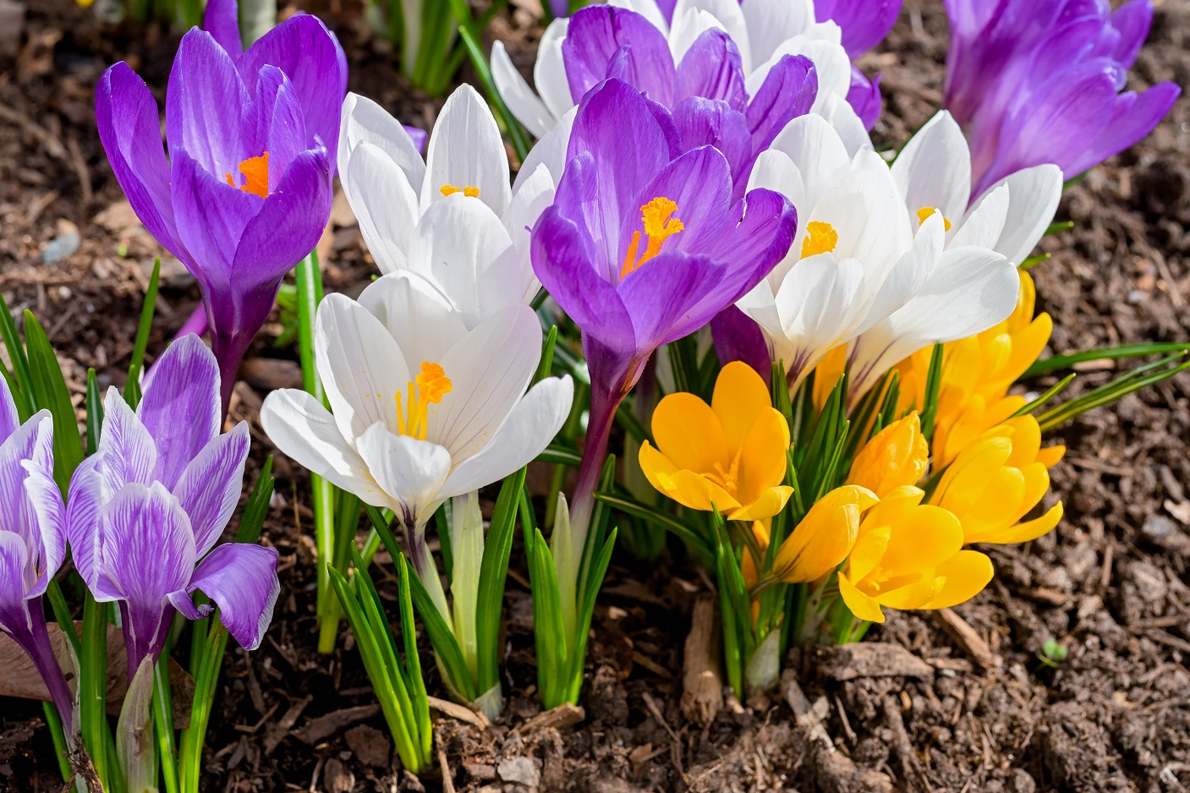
Prompt: How far off is the cluster of yellow crocuses at (883, 479) from the wood chip at (872, 662) (inches)?
Response: Straight line: 2.9 inches.

Prompt: I'd like the real length of the purple petal at (138, 150), please. Answer in inches.
Response: Maybe 1.6 inches.

Prompt: hmm, the cluster of yellow crocuses or the yellow crocus flower at (978, 377), which one is actually larger
Response: That would be the cluster of yellow crocuses.

Prompt: Give me the depth of the purple petal at (138, 150). Answer in inches.
Response: It's roughly 14.4 inches from the lens.

Prompt: Estimate the camera's range to the cluster of yellow crocuses. Answer in inches.
Response: 15.3 inches from the camera.

Prompt: Guess how far the yellow crocus flower at (978, 377) is from the lens. Answer in inches.
Response: Estimated at 16.8 inches.

